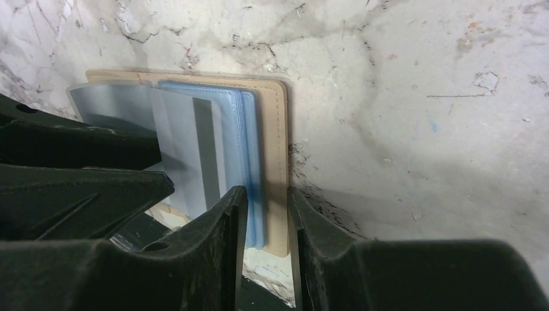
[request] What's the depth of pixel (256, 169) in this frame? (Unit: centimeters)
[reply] 14.9 cm or so.
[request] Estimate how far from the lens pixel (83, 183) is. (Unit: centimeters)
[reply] Close to 13.4 cm.
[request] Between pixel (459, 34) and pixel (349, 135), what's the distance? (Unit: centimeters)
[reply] I get 5.2 cm.
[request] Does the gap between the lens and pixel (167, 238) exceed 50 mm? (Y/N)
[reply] Y
